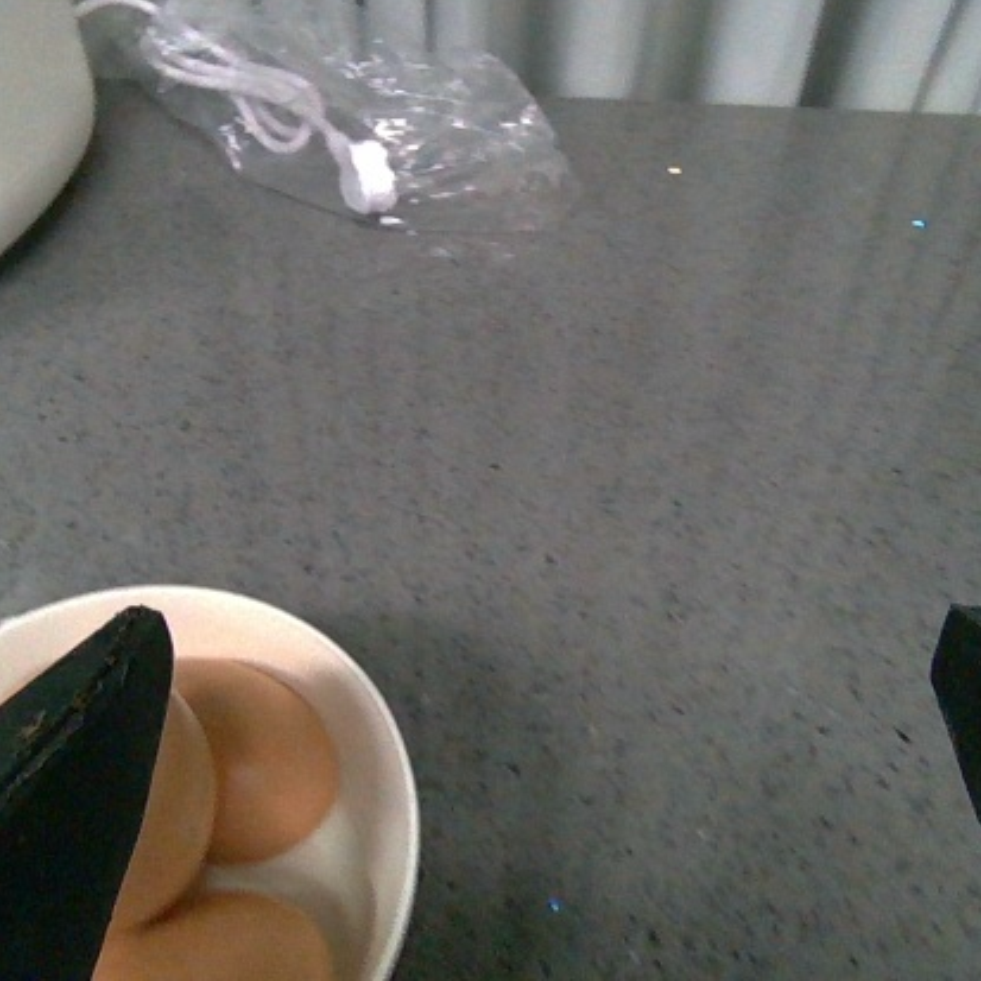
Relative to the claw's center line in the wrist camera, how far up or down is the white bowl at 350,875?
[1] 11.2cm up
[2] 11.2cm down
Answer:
[2]
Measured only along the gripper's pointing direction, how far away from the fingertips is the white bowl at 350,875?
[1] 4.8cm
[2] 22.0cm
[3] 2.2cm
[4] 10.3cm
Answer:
[1]
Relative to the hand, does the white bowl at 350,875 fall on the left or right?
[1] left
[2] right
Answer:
[1]
